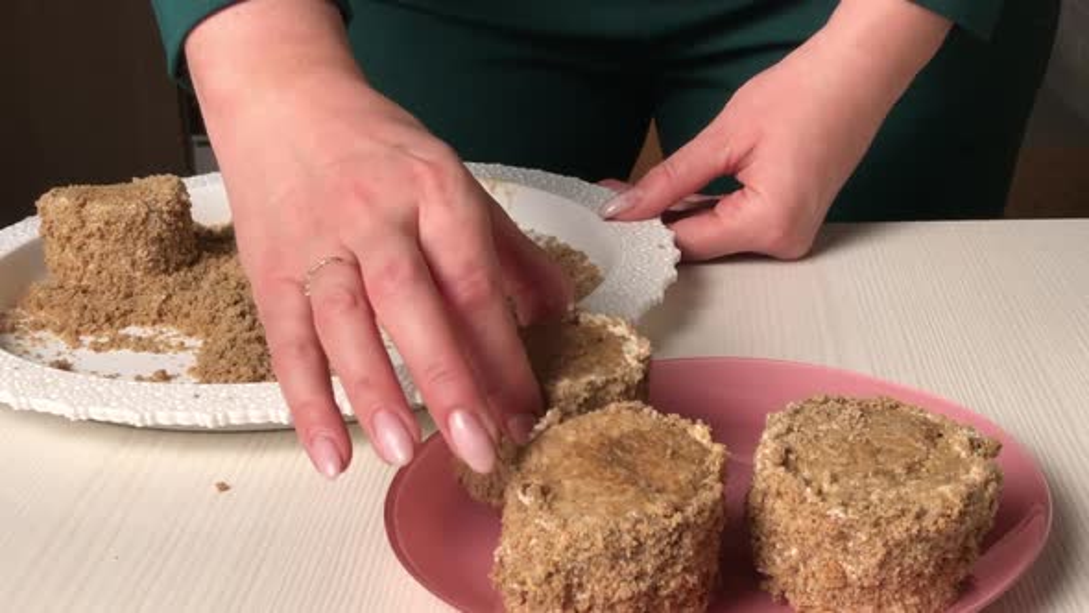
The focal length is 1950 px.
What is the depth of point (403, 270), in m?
0.571
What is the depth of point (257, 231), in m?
0.615
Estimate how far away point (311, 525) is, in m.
0.578
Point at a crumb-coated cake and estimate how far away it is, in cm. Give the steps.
Pixel: (571, 381)
Edge pixels: (467, 490), (626, 322)
Span in the image = √((626 − 467)² + (490 − 322)²) = 231 px
Actual span ≈ 7.0 cm
Distance = focal length × actual span ÷ span in the image = 1950 × 7.0 ÷ 231 = 59.1 cm
